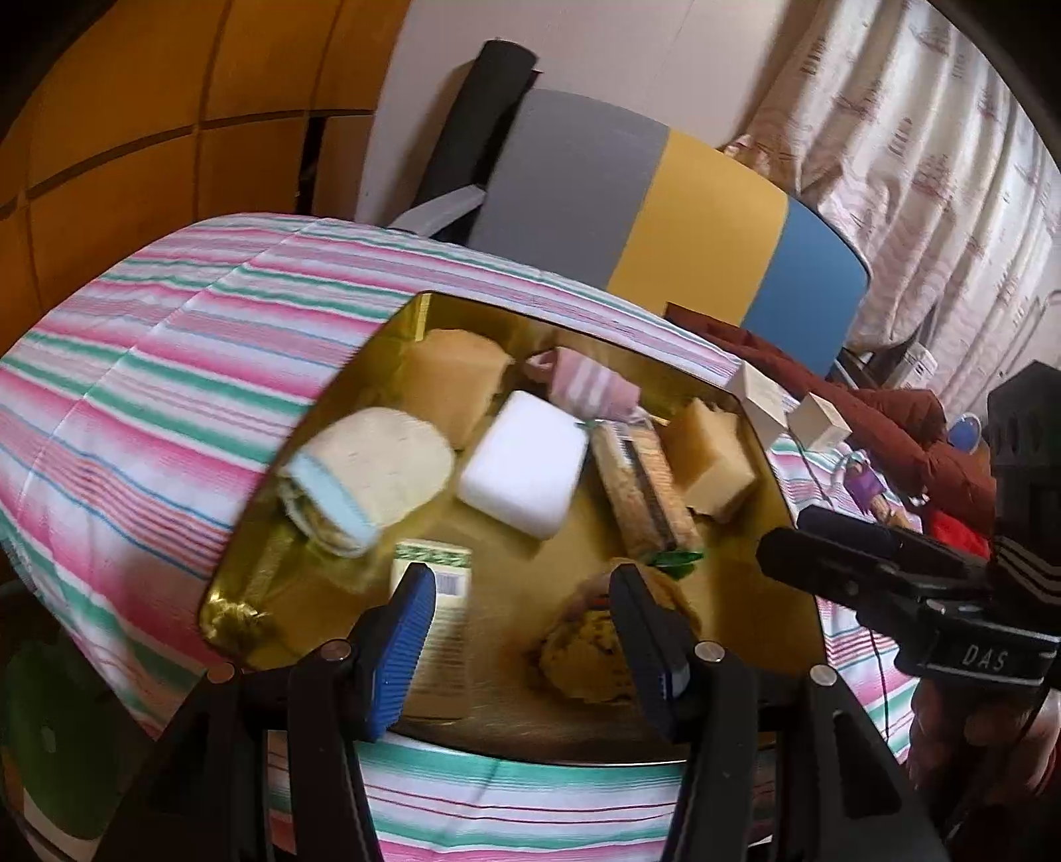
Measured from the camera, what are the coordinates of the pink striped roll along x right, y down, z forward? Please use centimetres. 4.7, -5.3, 27.3
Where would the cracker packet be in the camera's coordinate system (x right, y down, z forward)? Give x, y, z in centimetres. 7.2, 1.6, 23.3
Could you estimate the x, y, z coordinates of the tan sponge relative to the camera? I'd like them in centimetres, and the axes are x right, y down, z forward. -3.8, -4.6, 21.5
